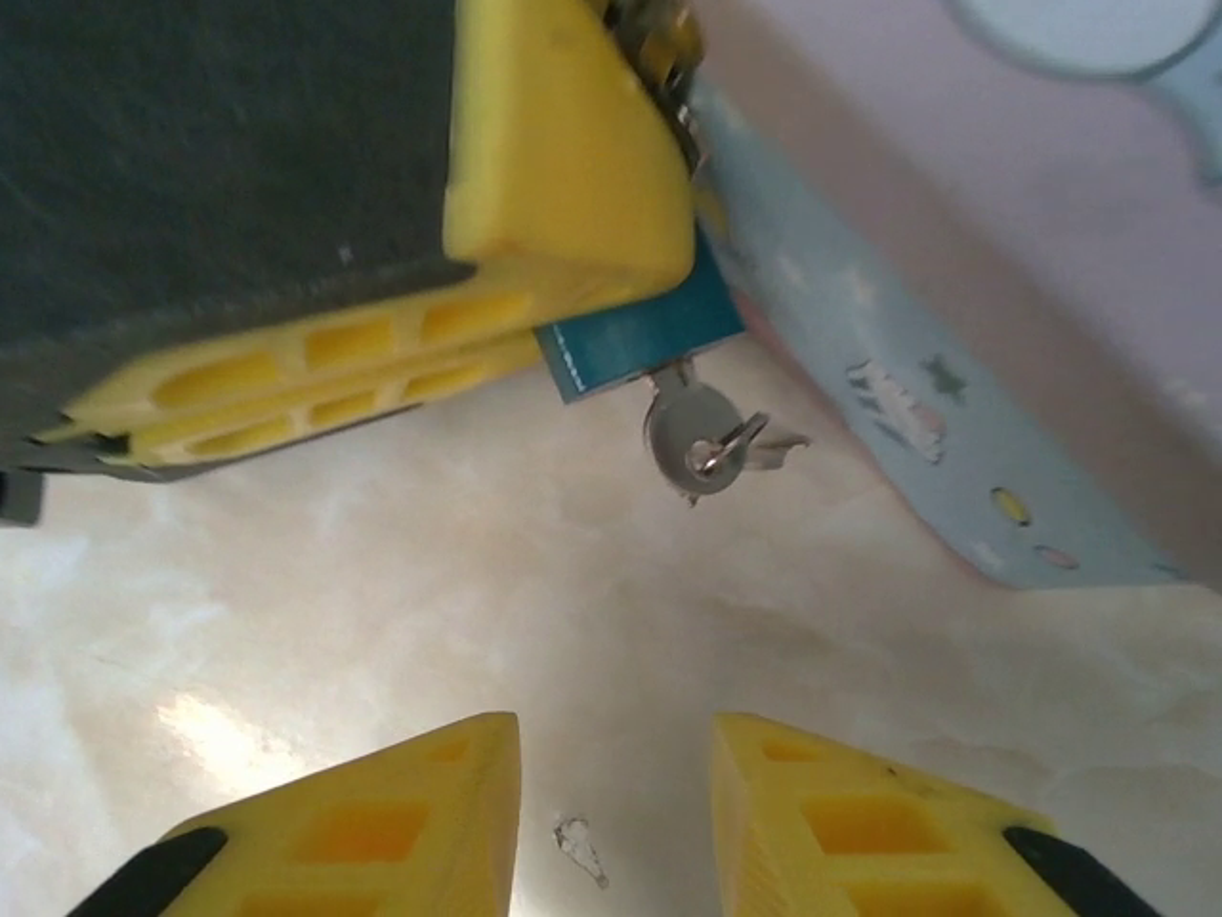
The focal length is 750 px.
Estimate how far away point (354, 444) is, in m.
0.138
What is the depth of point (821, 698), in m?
0.121
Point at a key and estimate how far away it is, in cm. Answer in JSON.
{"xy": [692, 436], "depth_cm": 9.1}
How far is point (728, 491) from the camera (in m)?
0.128
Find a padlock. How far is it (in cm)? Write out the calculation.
Location: (631, 350)
Opposite edges: (550, 368), (724, 281)
Apparent size = sqrt((724 - 550)**2 + (368 - 281)**2) = 195 px
Actual size ~ 2.4 cm
Depth = focal length * actual size / apparent size = 750 * 2.4 / 195 = 9.2 cm
